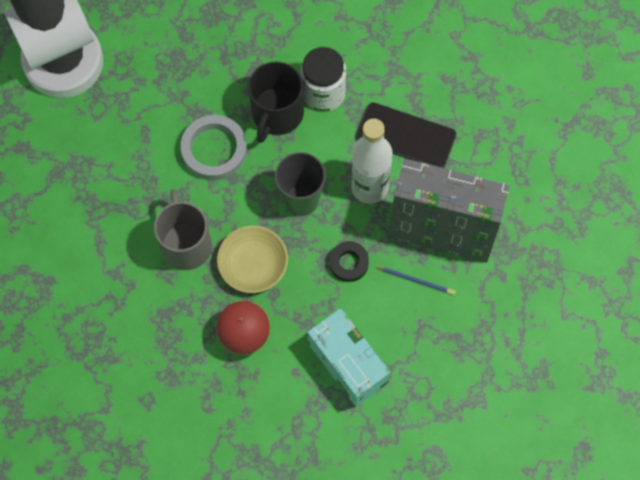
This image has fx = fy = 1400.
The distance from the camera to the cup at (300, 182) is 2.24 m.
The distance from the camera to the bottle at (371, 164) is 2.10 m.
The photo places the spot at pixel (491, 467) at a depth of 2.10 m.
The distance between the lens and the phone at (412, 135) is 2.27 m.
